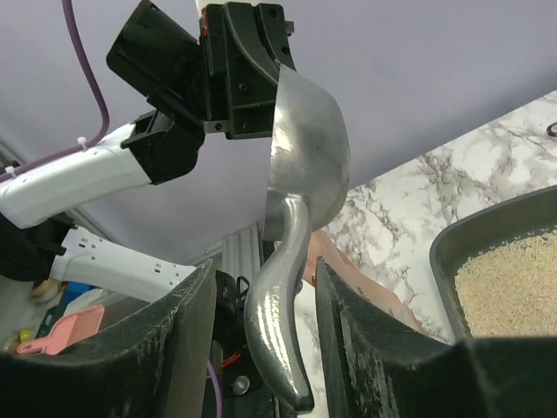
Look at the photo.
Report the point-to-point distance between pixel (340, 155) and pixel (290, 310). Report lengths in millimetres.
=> 90 mm
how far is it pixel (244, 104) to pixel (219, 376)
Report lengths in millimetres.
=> 491 mm
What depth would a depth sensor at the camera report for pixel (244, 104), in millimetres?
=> 298 mm
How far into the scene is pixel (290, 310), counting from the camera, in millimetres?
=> 121 mm
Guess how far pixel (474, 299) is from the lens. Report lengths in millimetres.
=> 513 mm
